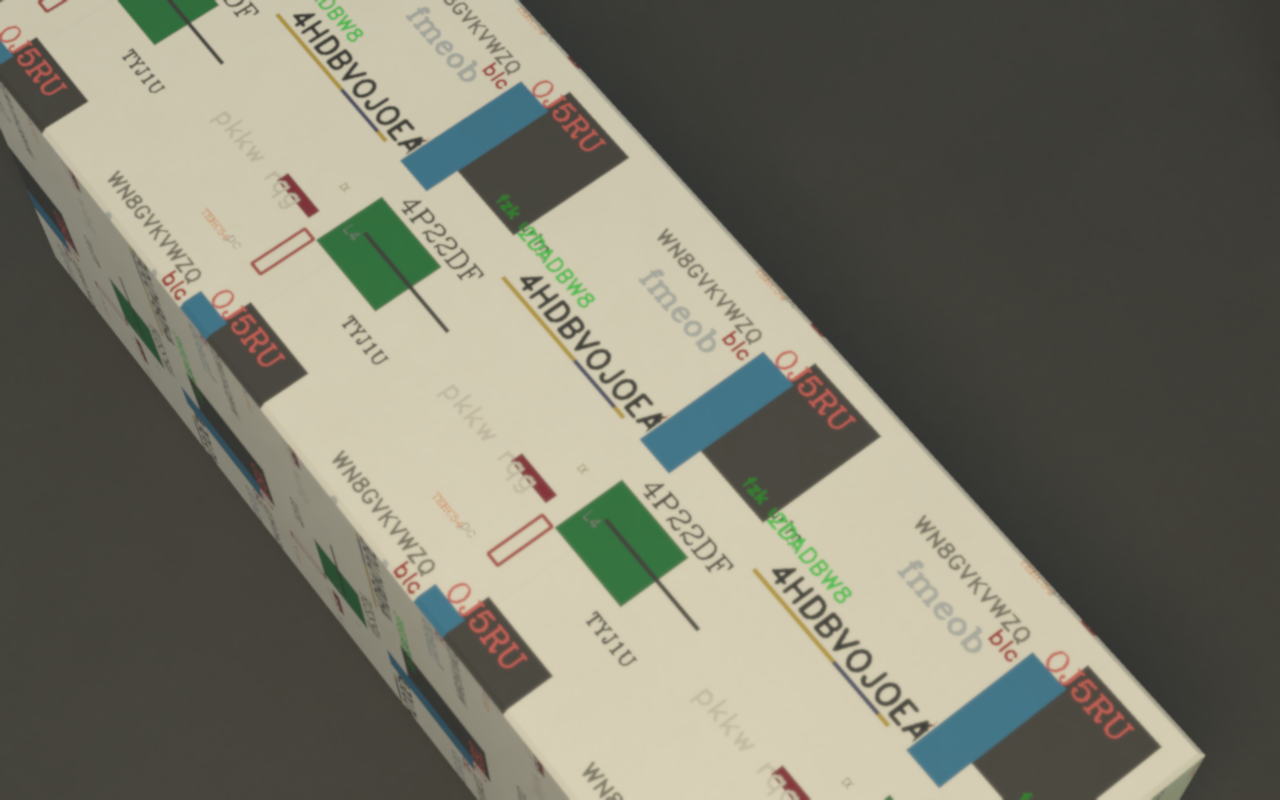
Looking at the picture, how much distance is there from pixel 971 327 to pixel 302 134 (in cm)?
13.1

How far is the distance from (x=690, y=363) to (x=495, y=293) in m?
0.03

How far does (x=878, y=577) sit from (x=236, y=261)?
0.341ft

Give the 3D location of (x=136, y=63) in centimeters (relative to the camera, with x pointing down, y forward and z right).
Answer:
(-5.1, 39.9, -7.6)

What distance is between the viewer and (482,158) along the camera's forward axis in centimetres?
39.2

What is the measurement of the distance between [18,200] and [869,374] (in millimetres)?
155

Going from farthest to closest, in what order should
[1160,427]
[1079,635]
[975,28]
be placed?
[975,28] → [1160,427] → [1079,635]

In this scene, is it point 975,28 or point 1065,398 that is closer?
point 1065,398

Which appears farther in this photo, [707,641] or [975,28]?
[975,28]

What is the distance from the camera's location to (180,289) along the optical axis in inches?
15.06

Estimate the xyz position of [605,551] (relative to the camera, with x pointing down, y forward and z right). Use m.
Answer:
(0.021, 0.364, -0.005)

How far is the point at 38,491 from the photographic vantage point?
0.45 meters

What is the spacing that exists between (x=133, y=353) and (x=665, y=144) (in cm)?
10.2

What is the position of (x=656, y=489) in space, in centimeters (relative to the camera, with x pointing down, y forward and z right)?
(1.2, 36.8, 0.2)

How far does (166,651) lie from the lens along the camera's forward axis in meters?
0.44

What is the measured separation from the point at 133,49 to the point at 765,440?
11.5 centimetres

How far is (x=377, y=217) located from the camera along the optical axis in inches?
15.26

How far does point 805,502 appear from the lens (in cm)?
36.7

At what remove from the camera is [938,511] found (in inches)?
14.43

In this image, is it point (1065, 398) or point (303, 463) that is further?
point (1065, 398)

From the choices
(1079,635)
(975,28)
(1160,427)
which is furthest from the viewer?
(975,28)

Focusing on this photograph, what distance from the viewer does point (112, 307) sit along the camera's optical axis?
1.459ft

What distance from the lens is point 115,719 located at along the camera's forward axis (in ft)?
1.42
